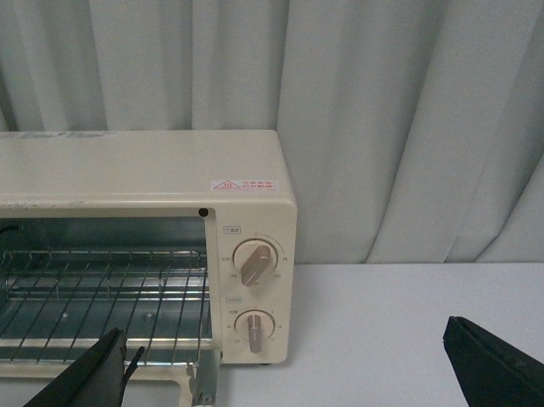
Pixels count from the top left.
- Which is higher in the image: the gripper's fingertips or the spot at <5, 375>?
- The gripper's fingertips
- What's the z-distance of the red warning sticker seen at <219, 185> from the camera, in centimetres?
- 32.1cm
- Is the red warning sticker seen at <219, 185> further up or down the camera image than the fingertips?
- Up
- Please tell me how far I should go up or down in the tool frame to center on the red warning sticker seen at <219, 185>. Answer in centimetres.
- Down by 5.1cm
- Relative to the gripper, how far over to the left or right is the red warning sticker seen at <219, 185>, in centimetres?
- Left by 2.4cm
